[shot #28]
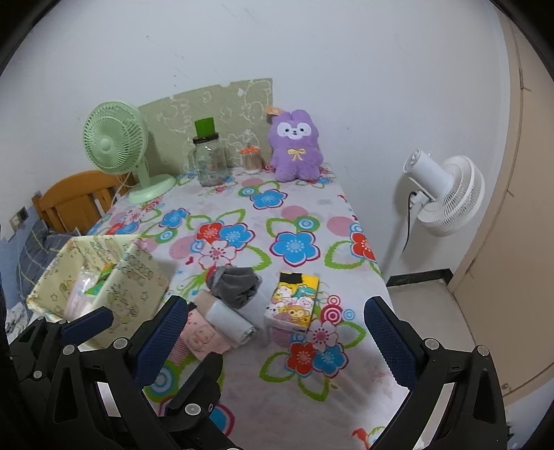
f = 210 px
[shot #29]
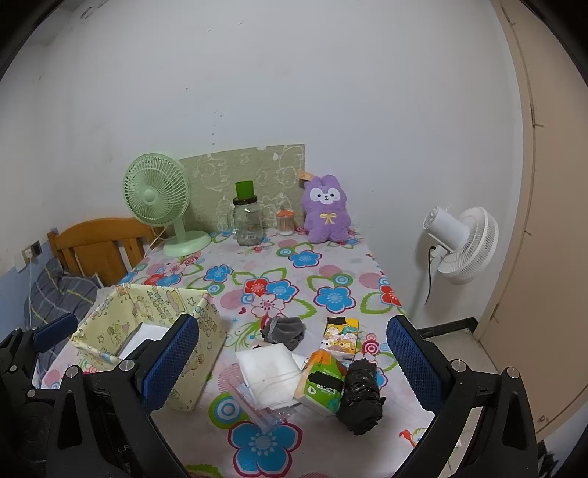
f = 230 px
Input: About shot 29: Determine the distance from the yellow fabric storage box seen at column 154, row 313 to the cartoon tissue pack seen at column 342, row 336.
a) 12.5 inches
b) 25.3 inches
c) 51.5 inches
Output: a)
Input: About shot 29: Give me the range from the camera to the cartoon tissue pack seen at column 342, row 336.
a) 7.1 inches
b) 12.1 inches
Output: b)
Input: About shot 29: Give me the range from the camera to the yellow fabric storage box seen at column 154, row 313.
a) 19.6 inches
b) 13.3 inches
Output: b)
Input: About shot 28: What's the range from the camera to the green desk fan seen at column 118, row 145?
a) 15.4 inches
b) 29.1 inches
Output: a)
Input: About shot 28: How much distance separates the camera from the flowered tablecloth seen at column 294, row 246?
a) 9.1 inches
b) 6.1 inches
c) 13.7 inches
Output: c)
